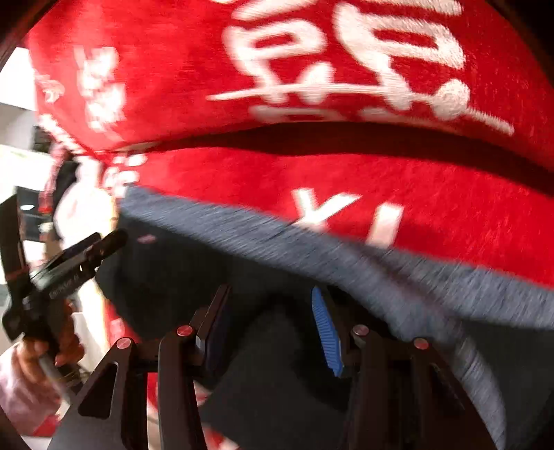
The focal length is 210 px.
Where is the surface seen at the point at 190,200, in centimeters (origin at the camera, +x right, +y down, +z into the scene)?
(-8.1, -3.4, 19.9)

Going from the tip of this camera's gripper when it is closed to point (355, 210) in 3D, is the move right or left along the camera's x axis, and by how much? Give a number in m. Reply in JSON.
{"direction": "right", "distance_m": 0.052}

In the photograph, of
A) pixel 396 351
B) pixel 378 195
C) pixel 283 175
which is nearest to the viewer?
pixel 396 351

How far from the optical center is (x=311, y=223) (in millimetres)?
142

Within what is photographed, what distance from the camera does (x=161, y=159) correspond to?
0.805 ft

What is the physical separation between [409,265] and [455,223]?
0.04 meters

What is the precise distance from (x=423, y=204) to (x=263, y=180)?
0.393 feet

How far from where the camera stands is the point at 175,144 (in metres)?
0.23

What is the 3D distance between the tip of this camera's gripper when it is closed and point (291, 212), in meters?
0.06

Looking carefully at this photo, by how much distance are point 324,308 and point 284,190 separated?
93 mm

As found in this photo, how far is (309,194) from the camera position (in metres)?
0.15

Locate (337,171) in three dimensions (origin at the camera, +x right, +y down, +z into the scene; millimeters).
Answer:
(45, -44, 137)

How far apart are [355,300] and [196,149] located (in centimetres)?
20.9

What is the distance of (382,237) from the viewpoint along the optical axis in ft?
0.38

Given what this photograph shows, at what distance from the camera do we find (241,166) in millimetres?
179

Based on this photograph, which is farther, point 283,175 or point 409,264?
point 283,175

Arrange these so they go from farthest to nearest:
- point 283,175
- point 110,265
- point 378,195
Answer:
point 110,265, point 283,175, point 378,195

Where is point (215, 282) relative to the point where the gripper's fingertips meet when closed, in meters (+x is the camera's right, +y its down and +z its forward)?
(-0.045, 0.000, 0.030)

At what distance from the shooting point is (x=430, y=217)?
101 millimetres

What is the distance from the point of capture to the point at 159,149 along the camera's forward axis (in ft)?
0.84

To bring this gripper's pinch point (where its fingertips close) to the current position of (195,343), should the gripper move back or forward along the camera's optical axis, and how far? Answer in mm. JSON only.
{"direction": "back", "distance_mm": 56}

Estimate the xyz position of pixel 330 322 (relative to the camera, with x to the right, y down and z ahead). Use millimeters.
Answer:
(26, 38, 86)

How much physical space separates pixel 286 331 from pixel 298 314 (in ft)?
0.04

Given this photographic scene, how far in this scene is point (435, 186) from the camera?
0.10 meters

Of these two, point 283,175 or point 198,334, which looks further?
point 283,175

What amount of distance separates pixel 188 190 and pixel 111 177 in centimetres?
33.6

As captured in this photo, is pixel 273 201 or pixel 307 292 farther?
pixel 273 201
